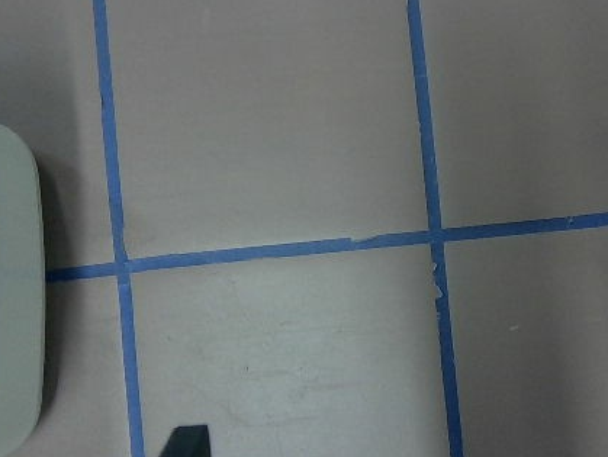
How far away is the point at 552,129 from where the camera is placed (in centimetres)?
47.9

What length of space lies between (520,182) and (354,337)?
6.61 inches

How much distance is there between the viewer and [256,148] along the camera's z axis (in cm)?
50.6

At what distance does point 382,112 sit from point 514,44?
108mm

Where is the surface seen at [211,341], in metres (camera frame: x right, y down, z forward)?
(-0.069, 0.084, 0.523)

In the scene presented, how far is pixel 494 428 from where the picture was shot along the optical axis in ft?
1.655

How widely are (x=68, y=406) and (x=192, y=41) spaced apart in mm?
291

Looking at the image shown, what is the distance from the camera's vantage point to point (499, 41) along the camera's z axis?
478mm

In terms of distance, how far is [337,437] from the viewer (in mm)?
518

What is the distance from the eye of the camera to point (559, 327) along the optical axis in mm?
492

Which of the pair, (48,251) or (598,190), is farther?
(48,251)

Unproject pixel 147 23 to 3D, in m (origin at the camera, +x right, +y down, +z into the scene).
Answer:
(-0.115, -0.151, 0.506)

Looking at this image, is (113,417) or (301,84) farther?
(113,417)

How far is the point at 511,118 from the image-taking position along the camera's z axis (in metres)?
0.482

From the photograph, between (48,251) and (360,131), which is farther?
(48,251)

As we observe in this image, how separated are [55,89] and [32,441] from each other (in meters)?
0.267

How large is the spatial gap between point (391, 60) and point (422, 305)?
0.599 ft

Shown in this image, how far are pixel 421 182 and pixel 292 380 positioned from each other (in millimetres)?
177

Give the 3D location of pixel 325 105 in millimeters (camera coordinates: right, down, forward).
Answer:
(16, -91, 497)

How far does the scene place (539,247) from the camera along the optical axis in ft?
1.601

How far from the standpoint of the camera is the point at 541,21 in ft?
1.550
